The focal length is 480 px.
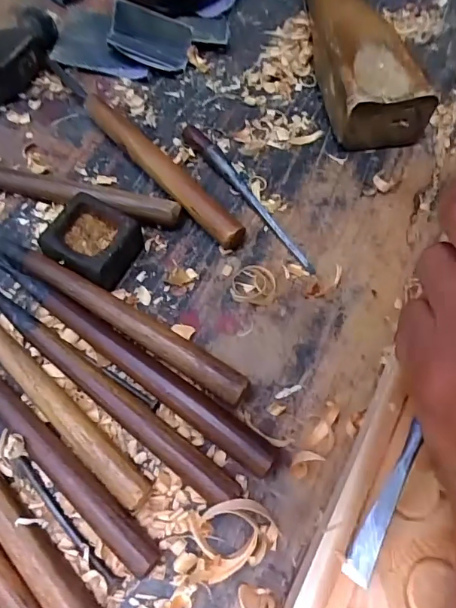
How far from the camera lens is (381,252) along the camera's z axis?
1.064ft

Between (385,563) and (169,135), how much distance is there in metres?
0.312

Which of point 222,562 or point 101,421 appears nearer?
point 222,562

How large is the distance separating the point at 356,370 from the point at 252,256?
0.325 ft

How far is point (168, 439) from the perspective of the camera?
0.251m

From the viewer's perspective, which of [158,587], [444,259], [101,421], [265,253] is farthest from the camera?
[265,253]

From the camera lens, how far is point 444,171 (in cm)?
35.7

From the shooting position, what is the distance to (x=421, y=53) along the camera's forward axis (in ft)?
1.346

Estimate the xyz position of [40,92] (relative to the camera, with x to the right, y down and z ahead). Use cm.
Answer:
(-14.8, -16.6, 37.8)

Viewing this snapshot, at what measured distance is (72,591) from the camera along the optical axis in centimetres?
22.4

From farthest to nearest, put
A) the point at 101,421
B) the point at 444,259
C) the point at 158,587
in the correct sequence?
the point at 101,421 > the point at 158,587 > the point at 444,259

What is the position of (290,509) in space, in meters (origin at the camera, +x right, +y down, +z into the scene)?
(0.033, 0.108, 0.252)

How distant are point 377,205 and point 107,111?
205 millimetres

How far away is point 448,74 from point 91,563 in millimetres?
436

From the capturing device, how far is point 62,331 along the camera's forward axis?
11.41 inches

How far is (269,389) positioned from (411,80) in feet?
0.770

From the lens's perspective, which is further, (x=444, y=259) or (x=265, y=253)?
(x=265, y=253)

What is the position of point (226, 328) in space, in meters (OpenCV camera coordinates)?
(-0.001, 0.015, 0.297)

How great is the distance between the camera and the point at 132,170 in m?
0.349

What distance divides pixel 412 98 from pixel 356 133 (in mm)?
42

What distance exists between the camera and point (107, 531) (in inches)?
9.20

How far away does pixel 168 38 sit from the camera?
38.6 centimetres

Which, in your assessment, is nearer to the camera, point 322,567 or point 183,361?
point 322,567
